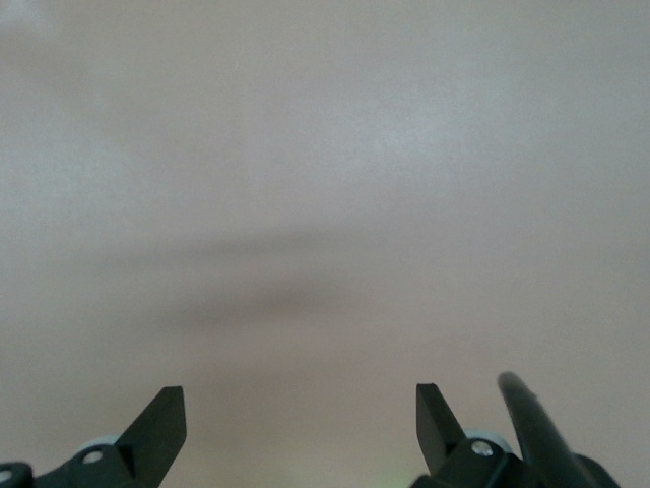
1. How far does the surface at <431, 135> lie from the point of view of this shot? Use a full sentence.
In this image, the depth of the surface at <431, 135> is roughly 58.3 centimetres.
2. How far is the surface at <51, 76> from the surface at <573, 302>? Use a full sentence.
The distance separating the surface at <51, 76> and the surface at <573, 302> is roughly 87.5 centimetres.
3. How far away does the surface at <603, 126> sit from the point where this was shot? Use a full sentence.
As far as I can tell, the surface at <603, 126> is 57.3 centimetres from the camera.
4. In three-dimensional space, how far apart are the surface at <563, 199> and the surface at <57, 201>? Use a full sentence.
The vector from the surface at <563, 199> to the surface at <57, 201> has a length of 78.6 centimetres.
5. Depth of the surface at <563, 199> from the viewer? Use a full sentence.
The distance between the camera and the surface at <563, 199> comes out to 59.1 centimetres.
